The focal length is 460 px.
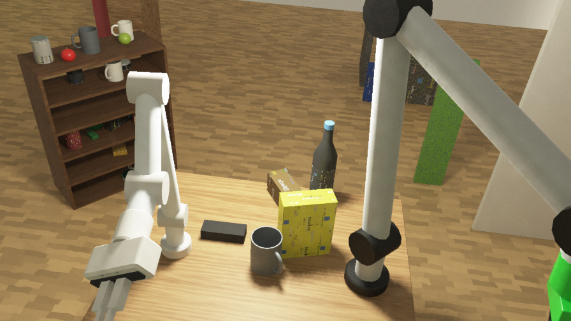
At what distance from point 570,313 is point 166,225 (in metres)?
0.928

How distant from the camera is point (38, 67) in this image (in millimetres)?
2045

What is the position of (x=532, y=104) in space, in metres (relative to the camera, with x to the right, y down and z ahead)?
(1.074, -0.245, 2.019)

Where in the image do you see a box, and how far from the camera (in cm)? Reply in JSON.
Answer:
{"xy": [306, 222], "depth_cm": 126.7}

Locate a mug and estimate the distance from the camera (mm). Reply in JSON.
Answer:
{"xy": [266, 256], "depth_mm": 1233}

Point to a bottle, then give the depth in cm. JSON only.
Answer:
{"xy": [324, 160], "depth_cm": 141.8}

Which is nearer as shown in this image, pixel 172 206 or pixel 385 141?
pixel 385 141

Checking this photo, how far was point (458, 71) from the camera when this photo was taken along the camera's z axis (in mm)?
813

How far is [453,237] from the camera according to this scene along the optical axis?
2408mm

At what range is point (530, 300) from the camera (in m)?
2.099

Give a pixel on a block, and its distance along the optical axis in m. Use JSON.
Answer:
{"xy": [224, 231], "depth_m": 1.362}

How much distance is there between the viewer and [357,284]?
1228 mm

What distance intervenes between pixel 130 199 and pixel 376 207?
56.1cm

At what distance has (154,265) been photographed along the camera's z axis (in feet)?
2.599

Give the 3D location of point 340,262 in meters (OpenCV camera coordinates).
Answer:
(0.158, 0.292, 1.335)

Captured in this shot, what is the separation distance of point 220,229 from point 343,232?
1.239ft

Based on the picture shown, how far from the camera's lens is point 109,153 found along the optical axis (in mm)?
2561

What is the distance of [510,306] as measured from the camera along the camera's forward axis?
2064 millimetres

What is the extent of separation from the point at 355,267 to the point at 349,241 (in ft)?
0.352

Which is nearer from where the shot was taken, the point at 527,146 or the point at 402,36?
the point at 527,146

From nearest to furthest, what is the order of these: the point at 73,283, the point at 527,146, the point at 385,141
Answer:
the point at 527,146, the point at 385,141, the point at 73,283
